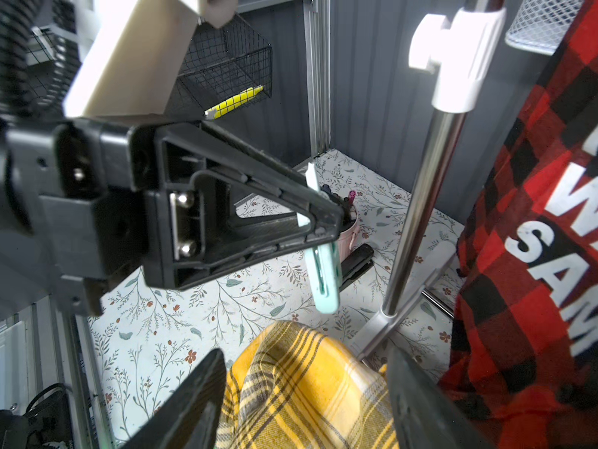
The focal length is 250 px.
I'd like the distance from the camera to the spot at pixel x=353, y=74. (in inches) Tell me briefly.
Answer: The depth of the spot at pixel x=353, y=74 is 23.2 in.
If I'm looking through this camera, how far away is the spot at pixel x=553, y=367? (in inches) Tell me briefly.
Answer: Relative to the camera, the spot at pixel x=553, y=367 sits at a depth of 6.8 in.
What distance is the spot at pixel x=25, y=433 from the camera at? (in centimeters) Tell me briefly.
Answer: Looking through the camera, the spot at pixel x=25, y=433 is about 37.5 cm away.
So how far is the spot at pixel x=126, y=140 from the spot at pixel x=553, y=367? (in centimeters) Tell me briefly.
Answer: Going straight from the spot at pixel x=126, y=140 to the spot at pixel x=553, y=367 covers 28.3 cm.
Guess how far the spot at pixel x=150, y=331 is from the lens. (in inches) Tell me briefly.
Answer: The distance between the lens and the spot at pixel x=150, y=331 is 18.8 in.
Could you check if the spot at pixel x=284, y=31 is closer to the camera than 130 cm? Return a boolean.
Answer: true
